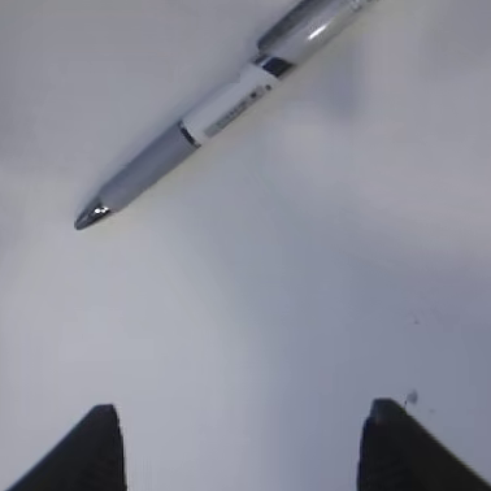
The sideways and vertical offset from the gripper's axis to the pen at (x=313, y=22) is 26 mm right and 65 mm up.
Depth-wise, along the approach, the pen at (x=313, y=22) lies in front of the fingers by 115 mm.
